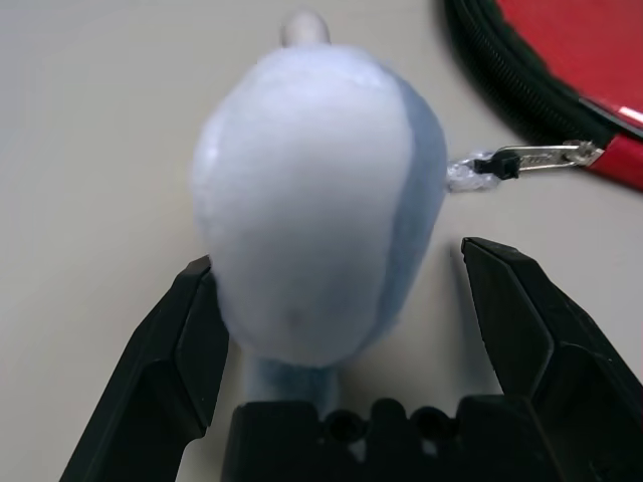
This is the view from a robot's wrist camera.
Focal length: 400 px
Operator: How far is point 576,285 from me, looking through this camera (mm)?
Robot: 120 millimeters
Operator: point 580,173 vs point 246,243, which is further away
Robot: Point 580,173
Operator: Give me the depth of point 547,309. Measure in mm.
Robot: 81 millimeters
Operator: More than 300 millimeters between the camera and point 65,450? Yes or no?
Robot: No
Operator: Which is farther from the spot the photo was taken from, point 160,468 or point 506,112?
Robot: Point 506,112
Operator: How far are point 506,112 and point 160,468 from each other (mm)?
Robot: 150 millimeters
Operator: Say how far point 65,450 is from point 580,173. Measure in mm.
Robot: 183 millimeters
